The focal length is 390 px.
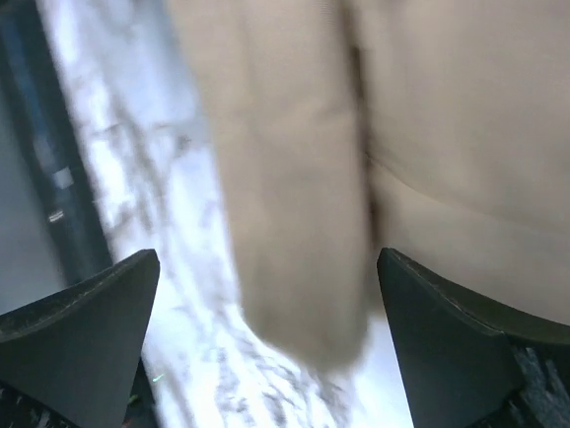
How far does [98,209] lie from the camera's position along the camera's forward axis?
0.325 meters

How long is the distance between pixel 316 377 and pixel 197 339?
107 millimetres

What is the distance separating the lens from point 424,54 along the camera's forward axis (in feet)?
0.450

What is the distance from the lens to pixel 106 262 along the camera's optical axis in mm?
347

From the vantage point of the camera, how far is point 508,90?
12.6 cm

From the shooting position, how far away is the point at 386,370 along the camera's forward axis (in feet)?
0.658

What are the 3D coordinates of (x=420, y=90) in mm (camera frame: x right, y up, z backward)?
(50, 46, -142)

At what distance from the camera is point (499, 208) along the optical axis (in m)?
0.142

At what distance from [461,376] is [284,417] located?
21.2cm

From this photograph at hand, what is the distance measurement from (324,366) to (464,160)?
0.136 meters

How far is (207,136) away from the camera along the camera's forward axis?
222 millimetres

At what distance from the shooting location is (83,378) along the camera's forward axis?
3.72 inches

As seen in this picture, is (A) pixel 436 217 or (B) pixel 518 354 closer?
(B) pixel 518 354

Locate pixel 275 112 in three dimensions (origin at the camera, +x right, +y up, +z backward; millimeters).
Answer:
(-4, 46, -174)

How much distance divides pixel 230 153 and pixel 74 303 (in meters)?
0.121

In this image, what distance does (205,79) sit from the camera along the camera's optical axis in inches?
7.56

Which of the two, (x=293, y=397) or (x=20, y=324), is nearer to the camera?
(x=20, y=324)

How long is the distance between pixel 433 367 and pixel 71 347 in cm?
8.8

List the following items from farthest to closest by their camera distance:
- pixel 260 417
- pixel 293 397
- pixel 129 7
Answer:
pixel 260 417 → pixel 293 397 → pixel 129 7

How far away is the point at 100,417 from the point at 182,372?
24.0cm

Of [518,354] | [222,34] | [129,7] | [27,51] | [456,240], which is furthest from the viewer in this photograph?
[27,51]

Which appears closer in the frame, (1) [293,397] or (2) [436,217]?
(2) [436,217]

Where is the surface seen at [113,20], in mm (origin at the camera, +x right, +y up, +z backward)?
(-107, 121, -238)
